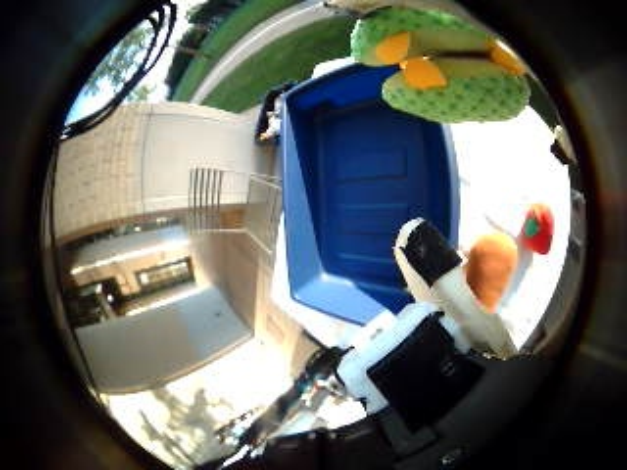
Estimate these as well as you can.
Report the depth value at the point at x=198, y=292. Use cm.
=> The point at x=198, y=292 sits about 314.1 centimetres away.
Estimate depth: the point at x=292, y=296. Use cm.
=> I'd estimate 26.4 centimetres.
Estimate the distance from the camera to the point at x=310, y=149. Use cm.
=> 27.6 centimetres.
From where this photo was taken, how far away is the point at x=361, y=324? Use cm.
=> The camera is 18.8 centimetres from the point at x=361, y=324.
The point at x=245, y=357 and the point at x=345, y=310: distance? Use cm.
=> 353.1 centimetres or so.
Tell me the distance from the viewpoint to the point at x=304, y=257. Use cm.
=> Its depth is about 28.6 centimetres.
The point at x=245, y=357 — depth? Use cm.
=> Somewhere near 230.0 centimetres.
